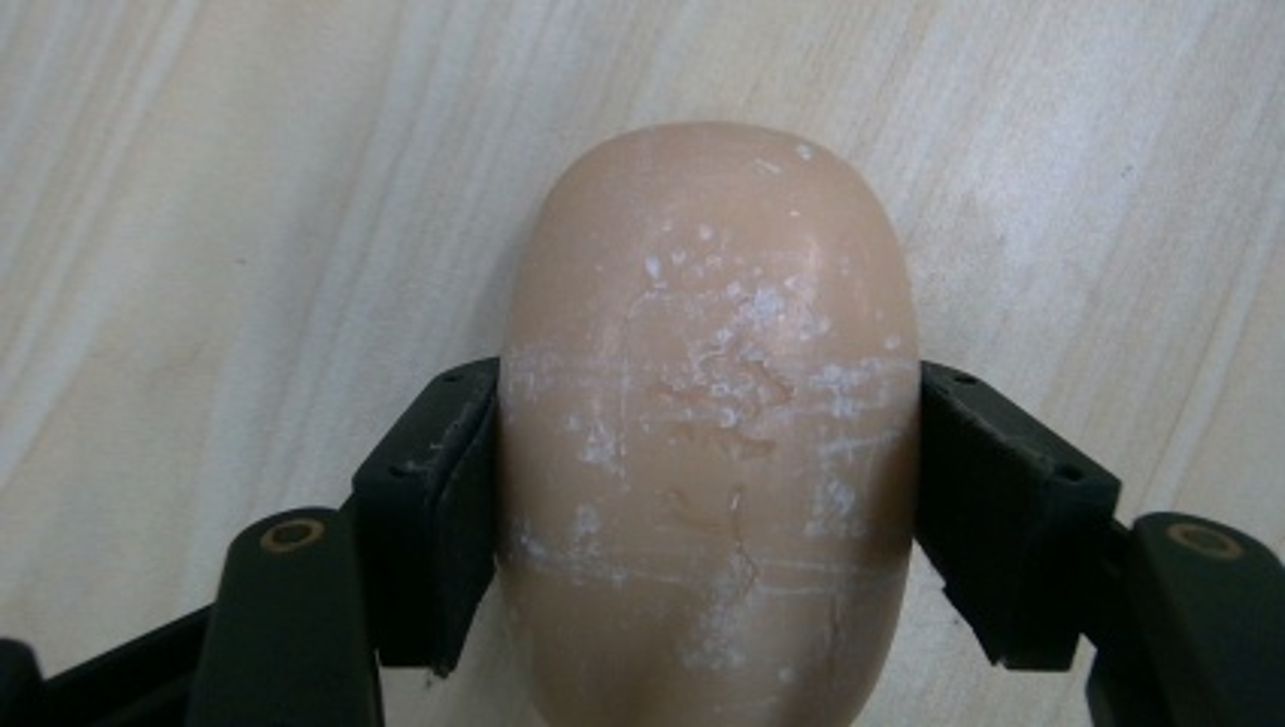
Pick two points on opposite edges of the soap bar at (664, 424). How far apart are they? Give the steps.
True span ~ 5.1 cm
Edge pixels: (501, 424), (916, 424)
Apparent span = 916 - 501 = 415 px
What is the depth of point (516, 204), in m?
0.11
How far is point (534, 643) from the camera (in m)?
0.08
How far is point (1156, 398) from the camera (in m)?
0.11
